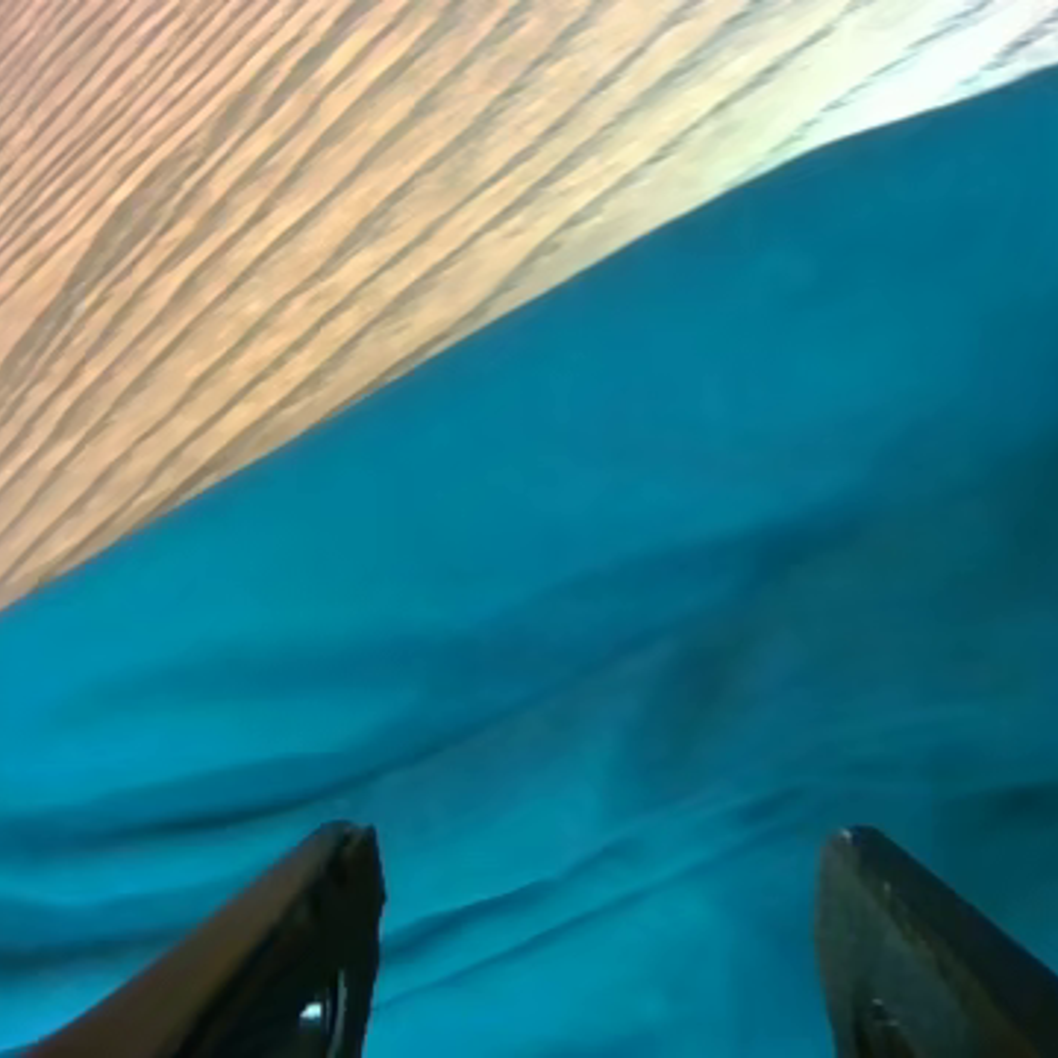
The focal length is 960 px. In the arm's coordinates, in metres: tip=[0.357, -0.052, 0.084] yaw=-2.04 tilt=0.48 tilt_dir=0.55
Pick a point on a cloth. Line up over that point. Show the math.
Cloth: at (853, 527)
Going straight down, the gripper lands at: (793, 633)
Offset right in the image ≈ 0.009 m
Offset up in the image ≈ 0.019 m
Image right, in the arm's axes = (cos(yaw), sin(yaw)) = (cos(-2.04), sin(-2.04)) = (-0.452, -0.892)
Image up, in the arm's axes = (-sin(yaw), cos(yaw)) = (0.892, -0.452)
Move = offset right × image right + offset up × image up = 0.009 × (-0.452, -0.892) + 0.019 × (0.892, -0.452) = (0.013, -0.017) m
Goal = tip + move = (0.357, -0.052) + (0.013, -0.017) = (0.370, -0.069) m
Length of the move = √(0.013² + (-0.017)²) = 0.021 m
Lined up before the move (within 0.02 m)? 0.021 ≥ 0.02, so no
